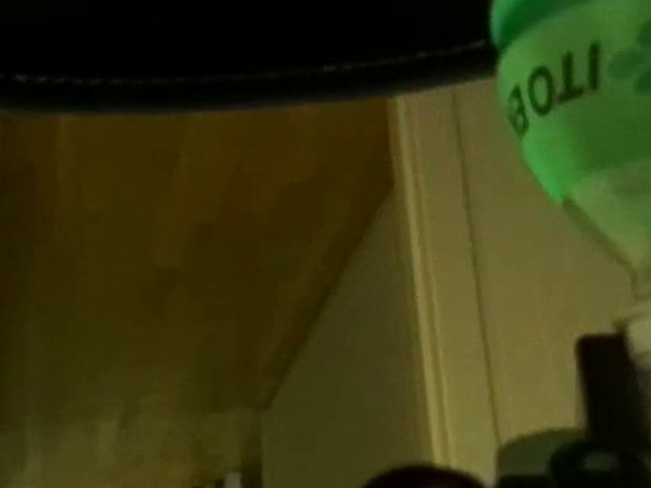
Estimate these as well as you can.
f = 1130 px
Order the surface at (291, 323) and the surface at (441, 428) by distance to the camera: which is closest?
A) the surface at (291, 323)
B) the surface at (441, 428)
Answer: B
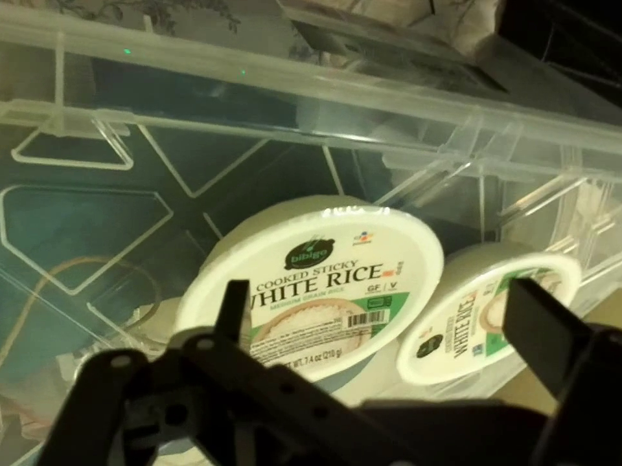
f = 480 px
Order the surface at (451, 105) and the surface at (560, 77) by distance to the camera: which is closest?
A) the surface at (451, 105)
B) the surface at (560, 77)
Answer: A
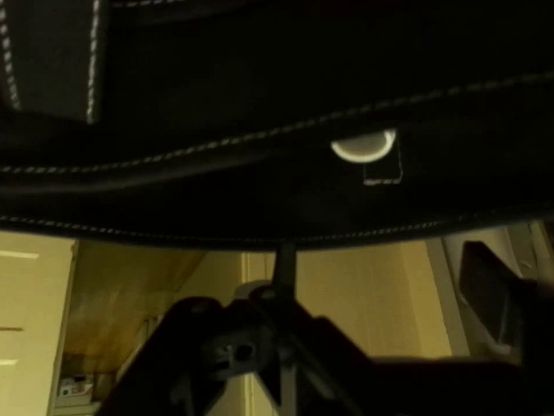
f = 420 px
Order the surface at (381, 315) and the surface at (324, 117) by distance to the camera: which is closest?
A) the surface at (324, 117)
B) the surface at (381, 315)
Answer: A
